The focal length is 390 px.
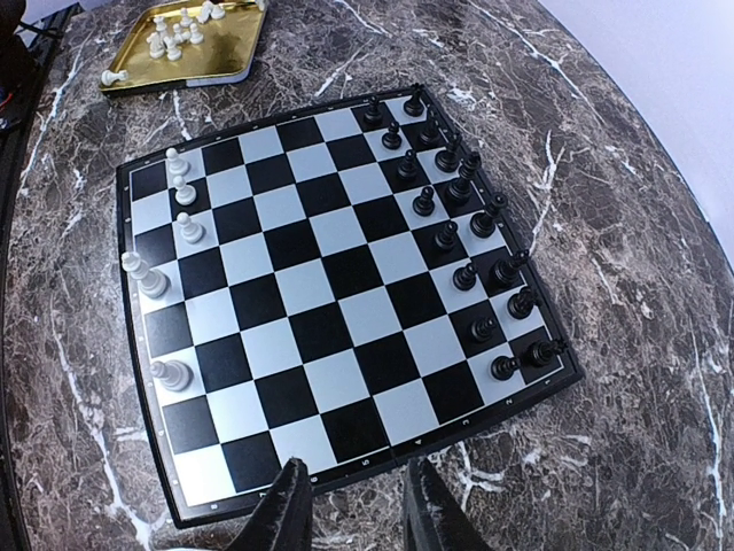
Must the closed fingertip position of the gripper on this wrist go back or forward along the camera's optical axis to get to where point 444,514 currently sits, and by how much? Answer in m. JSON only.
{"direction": "back", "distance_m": 0.028}

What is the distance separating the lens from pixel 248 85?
34.2 cm

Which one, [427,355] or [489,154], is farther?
[489,154]

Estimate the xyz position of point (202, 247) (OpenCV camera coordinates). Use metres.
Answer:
(-0.106, -0.020, 0.256)

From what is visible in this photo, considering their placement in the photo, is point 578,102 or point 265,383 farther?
point 578,102

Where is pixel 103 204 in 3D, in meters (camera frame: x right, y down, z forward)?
(-0.216, -0.061, 0.285)

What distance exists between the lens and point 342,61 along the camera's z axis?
14.18 inches

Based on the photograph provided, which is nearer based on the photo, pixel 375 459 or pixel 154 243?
pixel 375 459

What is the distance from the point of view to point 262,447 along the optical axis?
0.693 ft

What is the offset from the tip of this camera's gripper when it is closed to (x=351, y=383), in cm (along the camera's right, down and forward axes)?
(-0.3, 1.2, 13.5)

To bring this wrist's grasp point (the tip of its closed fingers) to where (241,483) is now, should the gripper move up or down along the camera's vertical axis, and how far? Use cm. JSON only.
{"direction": "down", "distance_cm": 6.9}

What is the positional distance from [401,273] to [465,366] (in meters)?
0.072

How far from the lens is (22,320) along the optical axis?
0.242 metres

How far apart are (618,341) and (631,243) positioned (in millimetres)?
98

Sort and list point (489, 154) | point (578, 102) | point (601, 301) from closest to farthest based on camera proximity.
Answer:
point (601, 301)
point (489, 154)
point (578, 102)

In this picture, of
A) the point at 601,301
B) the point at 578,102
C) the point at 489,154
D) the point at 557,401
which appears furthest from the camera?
the point at 578,102

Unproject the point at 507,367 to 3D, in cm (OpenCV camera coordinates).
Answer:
(9.0, 5.4, 21.9)

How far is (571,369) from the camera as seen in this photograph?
237 mm

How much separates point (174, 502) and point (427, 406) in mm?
166

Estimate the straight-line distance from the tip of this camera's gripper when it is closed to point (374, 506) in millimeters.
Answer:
152

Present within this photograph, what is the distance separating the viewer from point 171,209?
267 mm

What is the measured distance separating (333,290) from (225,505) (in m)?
0.150

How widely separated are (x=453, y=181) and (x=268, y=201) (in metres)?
0.134

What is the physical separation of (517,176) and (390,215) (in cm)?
13.1

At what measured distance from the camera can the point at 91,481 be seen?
0.670ft

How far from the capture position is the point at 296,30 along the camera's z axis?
38.1 centimetres

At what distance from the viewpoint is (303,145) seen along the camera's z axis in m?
0.293
